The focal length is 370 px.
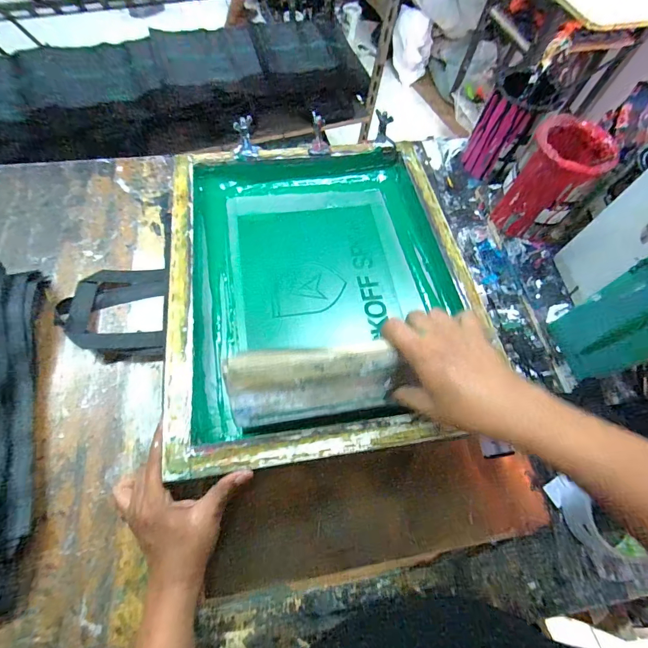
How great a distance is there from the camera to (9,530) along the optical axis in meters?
0.387

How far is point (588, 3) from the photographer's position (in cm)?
145.2

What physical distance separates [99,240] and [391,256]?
1.502 feet

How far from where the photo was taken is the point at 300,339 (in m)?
0.490

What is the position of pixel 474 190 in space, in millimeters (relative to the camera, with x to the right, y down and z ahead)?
(270, -239, 660)

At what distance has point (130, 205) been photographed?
0.609m

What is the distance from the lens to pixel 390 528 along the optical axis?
439 millimetres

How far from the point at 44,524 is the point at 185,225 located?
1.303 ft

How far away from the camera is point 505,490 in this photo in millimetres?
454

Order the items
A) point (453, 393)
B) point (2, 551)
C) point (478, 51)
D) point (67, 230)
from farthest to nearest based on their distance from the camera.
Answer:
point (478, 51)
point (67, 230)
point (2, 551)
point (453, 393)

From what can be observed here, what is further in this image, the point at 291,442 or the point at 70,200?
the point at 70,200

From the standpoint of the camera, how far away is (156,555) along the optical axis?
0.352 meters

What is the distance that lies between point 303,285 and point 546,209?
0.371 metres

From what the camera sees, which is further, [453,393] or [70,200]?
[70,200]

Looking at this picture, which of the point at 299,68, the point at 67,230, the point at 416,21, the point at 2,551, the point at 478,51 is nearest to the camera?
the point at 2,551

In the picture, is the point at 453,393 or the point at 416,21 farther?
the point at 416,21

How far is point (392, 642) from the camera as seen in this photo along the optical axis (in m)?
0.374

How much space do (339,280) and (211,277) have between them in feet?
0.607

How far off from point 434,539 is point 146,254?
558mm

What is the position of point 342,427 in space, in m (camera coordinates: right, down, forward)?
(0.019, 0.111, 0.395)

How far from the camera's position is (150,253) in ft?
1.875

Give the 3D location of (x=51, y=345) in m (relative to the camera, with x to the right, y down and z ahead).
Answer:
(-0.365, 0.029, 0.494)

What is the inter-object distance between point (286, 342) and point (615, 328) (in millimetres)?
396
